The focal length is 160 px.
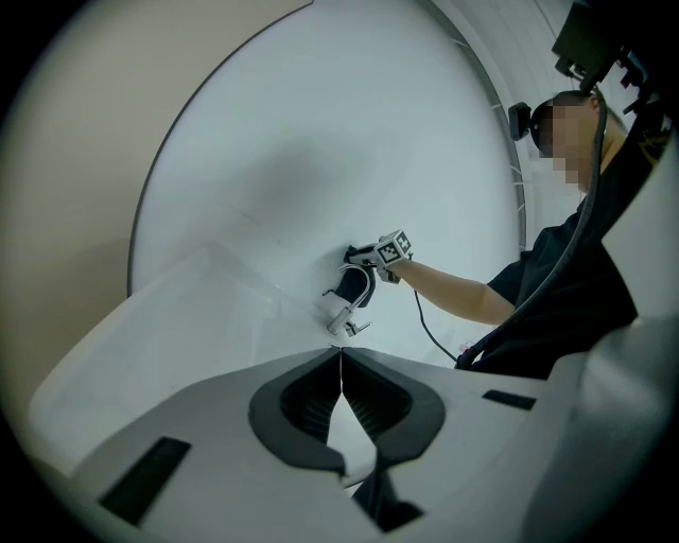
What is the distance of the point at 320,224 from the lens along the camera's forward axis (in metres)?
0.508

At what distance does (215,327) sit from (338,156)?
23.86 inches

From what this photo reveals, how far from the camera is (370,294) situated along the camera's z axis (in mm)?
595

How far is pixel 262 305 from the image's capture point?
45.5 cm

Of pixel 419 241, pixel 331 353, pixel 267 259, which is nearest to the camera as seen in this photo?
pixel 331 353

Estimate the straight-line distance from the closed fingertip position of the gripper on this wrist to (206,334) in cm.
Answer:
39.6

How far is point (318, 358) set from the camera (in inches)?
3.44

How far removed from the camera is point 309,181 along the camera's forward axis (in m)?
0.452

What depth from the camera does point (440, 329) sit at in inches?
39.41

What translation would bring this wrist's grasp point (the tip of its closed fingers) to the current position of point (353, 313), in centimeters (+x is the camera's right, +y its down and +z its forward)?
(5.2, 13.5, 55.0)

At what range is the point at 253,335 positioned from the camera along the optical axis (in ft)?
1.281

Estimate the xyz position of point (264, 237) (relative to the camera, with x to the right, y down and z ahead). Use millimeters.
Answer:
(-227, -97, 454)

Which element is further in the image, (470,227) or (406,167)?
(470,227)

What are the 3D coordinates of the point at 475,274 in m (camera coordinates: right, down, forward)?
(1.029, 0.039, 0.997)

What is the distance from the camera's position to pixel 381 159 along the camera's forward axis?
49.8cm

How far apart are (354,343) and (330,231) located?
474 millimetres

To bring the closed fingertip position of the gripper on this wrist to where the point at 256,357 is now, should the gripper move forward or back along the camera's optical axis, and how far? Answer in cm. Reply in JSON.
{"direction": "forward", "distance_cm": 25.7}

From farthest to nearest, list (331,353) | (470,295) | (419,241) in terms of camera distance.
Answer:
(419,241), (470,295), (331,353)

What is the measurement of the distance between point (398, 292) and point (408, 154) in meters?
0.599

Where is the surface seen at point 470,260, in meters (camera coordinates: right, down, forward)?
(0.888, -0.059, 0.910)

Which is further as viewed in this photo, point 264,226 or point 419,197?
point 419,197

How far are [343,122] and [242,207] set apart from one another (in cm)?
41.3

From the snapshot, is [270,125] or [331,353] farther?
[270,125]

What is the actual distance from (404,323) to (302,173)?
2.802 feet

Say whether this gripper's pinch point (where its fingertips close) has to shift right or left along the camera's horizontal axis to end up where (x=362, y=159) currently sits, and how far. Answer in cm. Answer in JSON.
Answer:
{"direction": "right", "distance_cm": 6.9}

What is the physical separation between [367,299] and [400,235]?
278 millimetres

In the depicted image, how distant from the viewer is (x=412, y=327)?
0.867 metres
